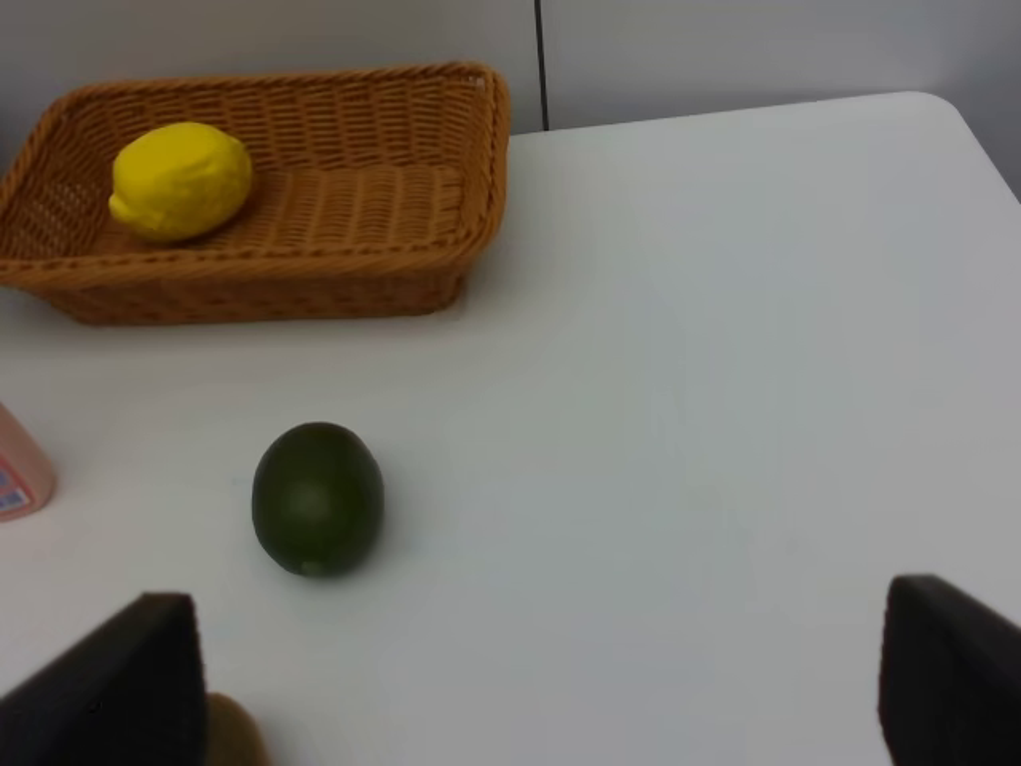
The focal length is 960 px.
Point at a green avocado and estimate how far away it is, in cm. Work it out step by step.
Pixel: (316, 487)
Edge pixels: (318, 423), (318, 575)
Size in pixels = 575 - 423 = 152 px
Physical size ≈ 6.9 cm
Distance = focal length × physical size / size in pixels = 960 × 6.9 / 152 = 43.6 cm
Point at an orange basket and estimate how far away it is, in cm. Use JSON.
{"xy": [374, 208], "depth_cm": 62.4}
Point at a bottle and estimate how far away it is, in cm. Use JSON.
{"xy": [26, 471], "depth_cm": 45.3}
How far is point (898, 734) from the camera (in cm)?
11.5
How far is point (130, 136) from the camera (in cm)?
63.3
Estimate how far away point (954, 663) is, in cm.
10.0
